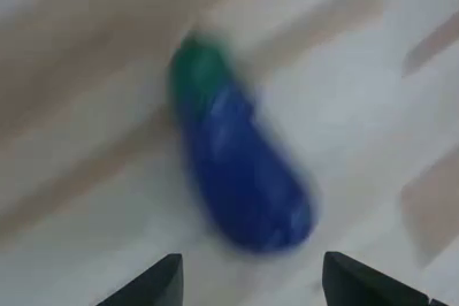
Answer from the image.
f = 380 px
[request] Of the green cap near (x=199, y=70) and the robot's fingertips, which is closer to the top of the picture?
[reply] the green cap near (x=199, y=70)
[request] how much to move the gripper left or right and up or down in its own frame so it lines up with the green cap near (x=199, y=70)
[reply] left 0.6 inches and up 2.1 inches
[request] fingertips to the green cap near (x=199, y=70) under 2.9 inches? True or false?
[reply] true
